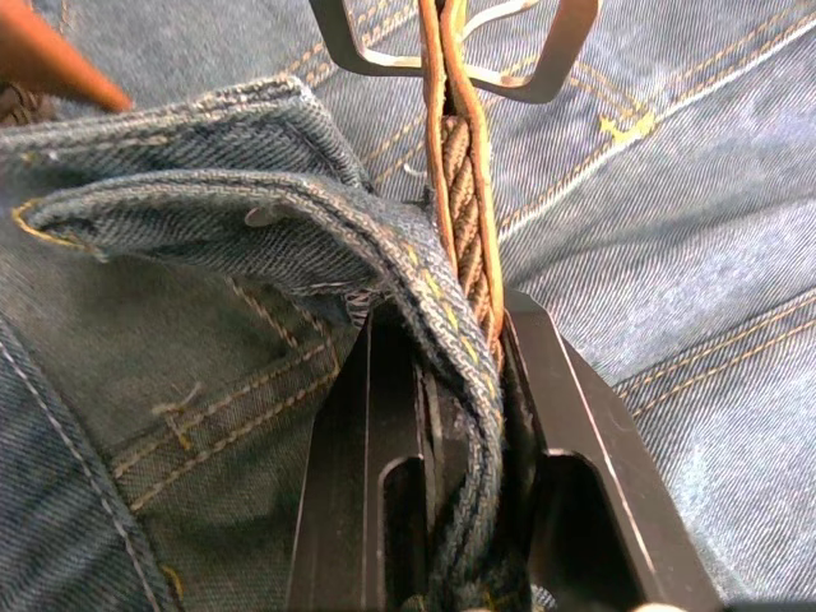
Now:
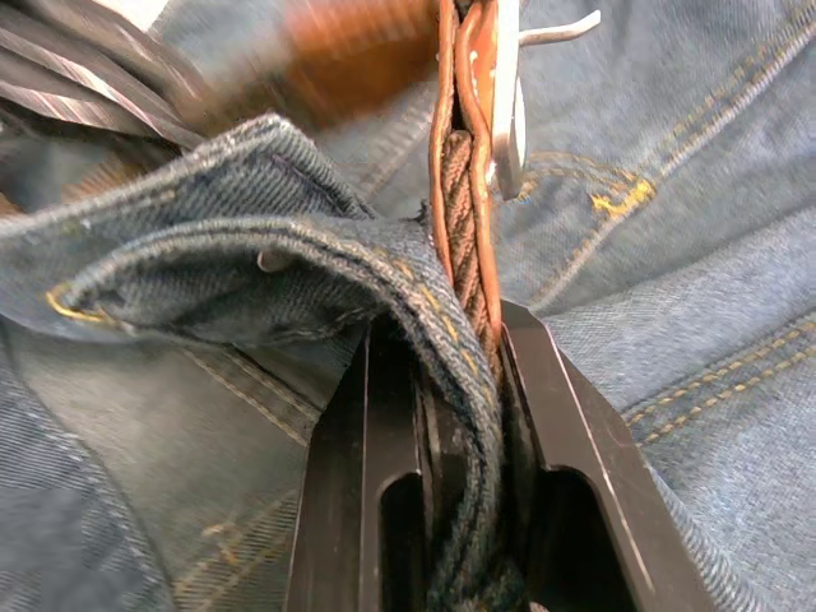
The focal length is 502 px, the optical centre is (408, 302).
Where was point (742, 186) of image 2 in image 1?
[724, 151]
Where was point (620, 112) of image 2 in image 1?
[636, 40]
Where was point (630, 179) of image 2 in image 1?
[638, 108]
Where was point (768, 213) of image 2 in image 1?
[743, 179]
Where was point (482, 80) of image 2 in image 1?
moved
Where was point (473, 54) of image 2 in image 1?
moved
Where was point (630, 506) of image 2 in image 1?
on the gripper
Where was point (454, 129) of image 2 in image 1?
on the gripper
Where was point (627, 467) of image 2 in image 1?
on the gripper
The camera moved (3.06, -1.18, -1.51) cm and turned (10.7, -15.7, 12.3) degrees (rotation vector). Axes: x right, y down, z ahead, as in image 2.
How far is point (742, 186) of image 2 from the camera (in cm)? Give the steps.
In image 1: (724, 151)
Lens distortion: small
Without the rotation = (724, 151) rotated by (-10.7, 15.7, -12.3) degrees = (892, 135)
Parallax in x = 892 − 742 = 150 px
Pixels from centre = 892 − 408 = 484 px
Depth = (focal length × move right − pixels from centre × move ahead) ÷ parallax = (502 × 3.06 − 484 × (-1.51)) ÷ 150 = (1536.12 − (-730.84)) ÷ 150 = 2266.96 ÷ 150 = 15.1 cm
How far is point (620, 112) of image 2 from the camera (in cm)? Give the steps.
In image 1: (636, 40)
Lens distortion: small
Without the rotation = (636, 40) rotated by (-10.7, 15.7, -12.3) degrees = (737, 60)
Parallax in x = 737 − 620 = 117 px
Pixels from centre = 737 − 408 = 329 px
Depth = (focal length × move right − pixels from centre × move ahead) ÷ parallax = (502 × 3.06 − 329 × (-1.51)) ÷ 117 = (1536.12 − (-496.79)) ÷ 117 = 2032.91 ÷ 117 = 17.4 cm
